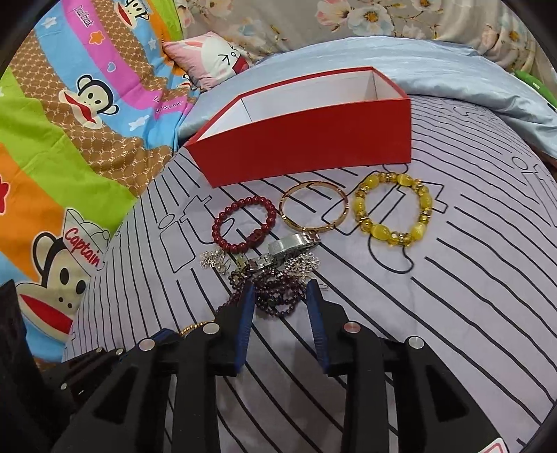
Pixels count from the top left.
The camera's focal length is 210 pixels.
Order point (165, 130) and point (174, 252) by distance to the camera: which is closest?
point (174, 252)
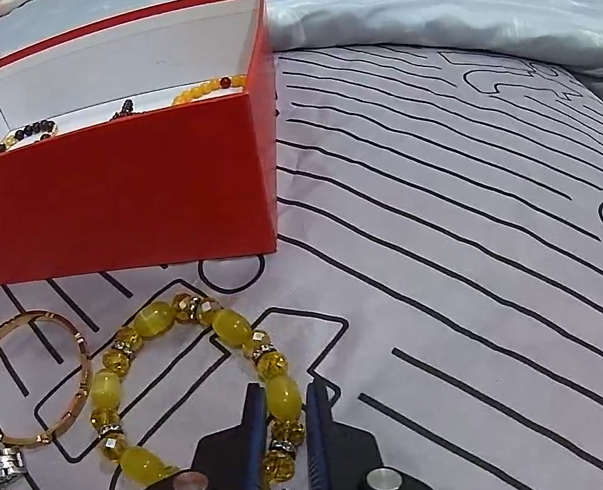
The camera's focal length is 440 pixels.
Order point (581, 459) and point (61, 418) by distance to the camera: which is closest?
point (581, 459)
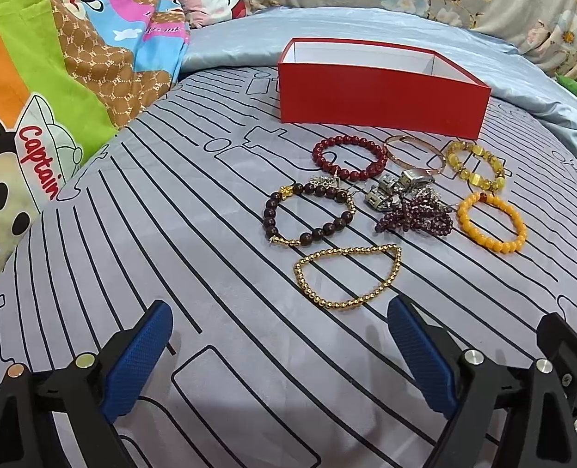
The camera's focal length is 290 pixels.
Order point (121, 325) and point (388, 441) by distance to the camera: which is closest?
point (388, 441)
